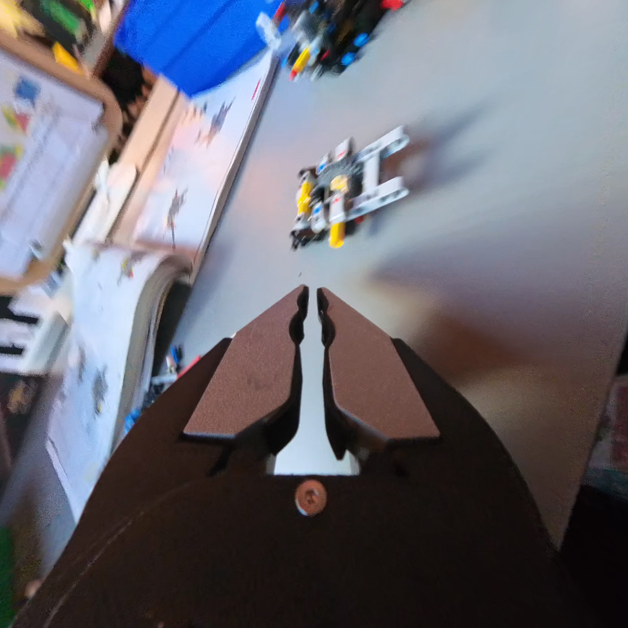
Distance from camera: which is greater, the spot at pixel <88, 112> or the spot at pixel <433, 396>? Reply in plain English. Between the spot at pixel <88, 112> and the spot at pixel <433, 396>, the greater distance from the camera belongs to the spot at pixel <88, 112>.
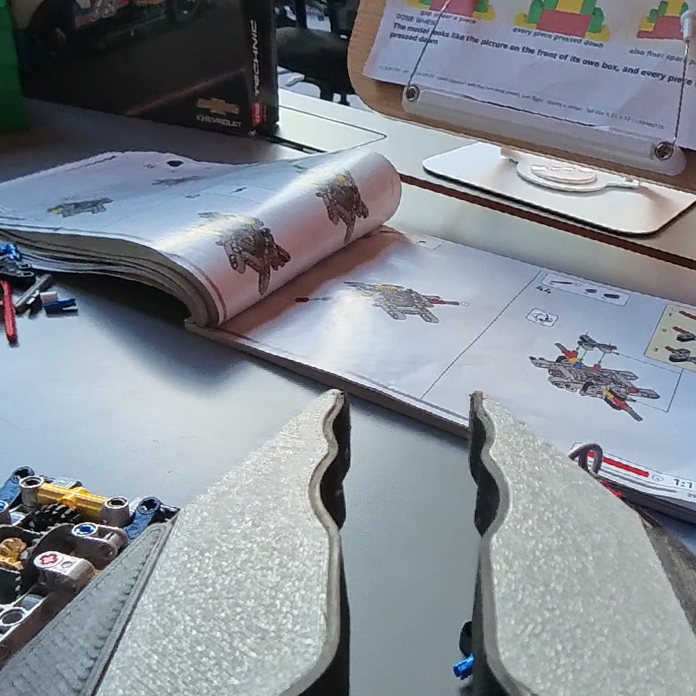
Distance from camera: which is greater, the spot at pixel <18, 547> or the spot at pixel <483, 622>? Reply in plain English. Between the spot at pixel <18, 547> and the spot at pixel <483, 622>, the greater distance from the camera belongs to the spot at pixel <18, 547>.
